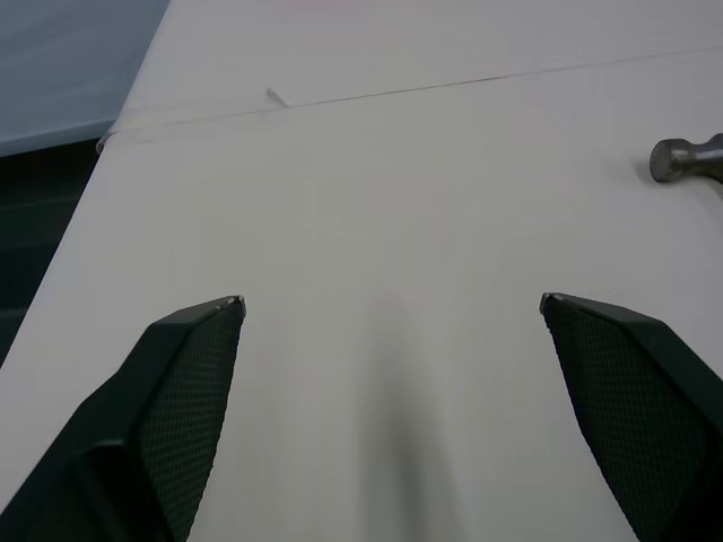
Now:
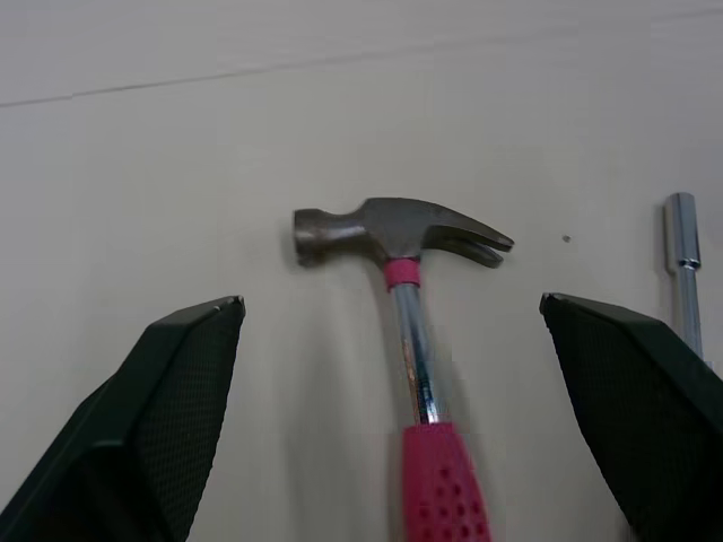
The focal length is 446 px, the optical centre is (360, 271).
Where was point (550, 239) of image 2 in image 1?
out of view
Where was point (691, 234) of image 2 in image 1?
out of view
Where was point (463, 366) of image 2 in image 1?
out of view
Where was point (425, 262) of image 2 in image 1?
out of view
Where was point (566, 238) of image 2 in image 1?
out of view
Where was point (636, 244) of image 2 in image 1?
out of view
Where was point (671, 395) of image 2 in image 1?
on the gripper
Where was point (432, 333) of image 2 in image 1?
out of view
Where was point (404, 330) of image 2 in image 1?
out of view
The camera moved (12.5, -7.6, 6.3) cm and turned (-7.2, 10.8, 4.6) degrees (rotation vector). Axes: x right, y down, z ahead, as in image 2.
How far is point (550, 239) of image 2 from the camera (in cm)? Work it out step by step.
Same point in image 1: out of view, so can't triangulate
Depth by eye: about 16.9 cm
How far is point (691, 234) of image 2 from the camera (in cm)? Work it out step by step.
Same point in image 1: out of view, so can't triangulate
Depth by eye: about 16.5 cm
